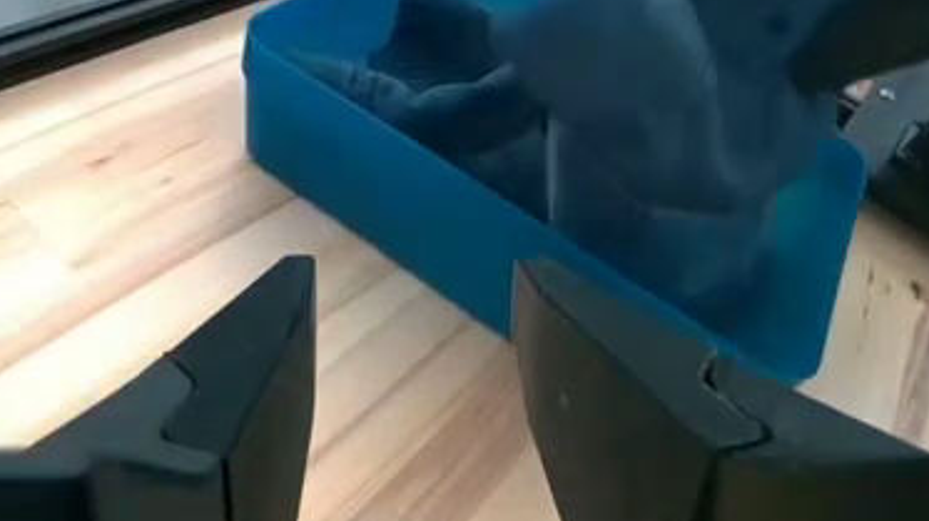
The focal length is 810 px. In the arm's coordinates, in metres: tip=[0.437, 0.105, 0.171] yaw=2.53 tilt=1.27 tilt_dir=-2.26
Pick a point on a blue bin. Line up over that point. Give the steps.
Blue bin: pixel (364, 128)
Where the gripper would land: below the image
Gap right in the image ≈ 0.024 m
Gap up in the image ≈ 0.185 m
Image right, in the arm's axes = (cos(yaw), sin(yaw)) = (cos(2.53), sin(2.53)) = (-0.819, 0.574)
Image up, in the arm's axes = (-sin(yaw), cos(yaw)) = (-0.574, -0.819)
Move = gap right × image right + gap up × image up = 0.024 × (-0.819, 0.574) + 0.185 × (-0.574, -0.819) = (-0.126, -0.138) m
Goal = tip + move = (0.437, 0.105) + (-0.126, -0.138) = (0.311, -0.033) m
Distance to move = √((-0.126)² + (-0.138)²) = 0.187 m
Lined up before moving (within 0.02 m)? 0.187 ≥ 0.02, so no
